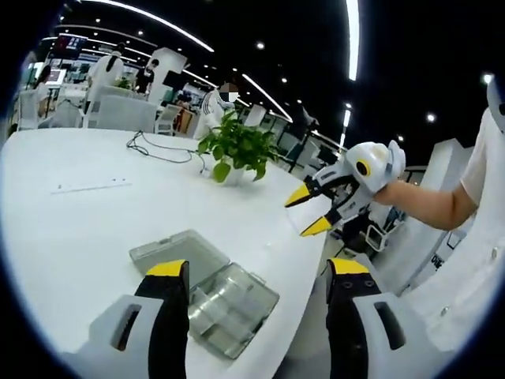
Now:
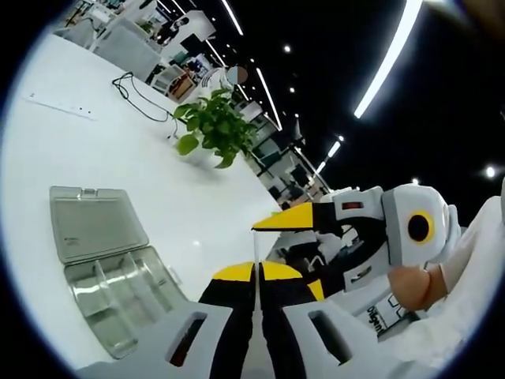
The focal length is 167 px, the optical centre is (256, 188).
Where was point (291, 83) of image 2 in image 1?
[281, 74]
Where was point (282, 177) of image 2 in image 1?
[312, 163]
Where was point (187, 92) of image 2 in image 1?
[191, 124]
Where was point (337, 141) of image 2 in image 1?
[346, 110]
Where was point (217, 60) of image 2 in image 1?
[202, 83]
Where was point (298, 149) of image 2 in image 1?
[315, 131]
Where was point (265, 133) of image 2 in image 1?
[278, 130]
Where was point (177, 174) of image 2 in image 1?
[224, 199]
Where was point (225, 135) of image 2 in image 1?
[249, 151]
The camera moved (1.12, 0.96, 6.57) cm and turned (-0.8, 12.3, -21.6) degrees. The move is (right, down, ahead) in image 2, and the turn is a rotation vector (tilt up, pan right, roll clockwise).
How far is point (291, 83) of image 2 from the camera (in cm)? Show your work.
Match in image 1: (281, 74)
Lens distortion: too large to triangulate
Depth by eye ≈ 383.5 cm
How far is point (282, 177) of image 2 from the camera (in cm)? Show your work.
Match in image 1: (312, 163)
Lens distortion: small
With the camera's turn undone = (312, 163) rotated by (0.8, -12.3, 21.6) degrees = (280, 177)
Disparity in x = 280 - 282 = -2 px, too small to triangulate
Depth by eye ≈ 521.2 cm
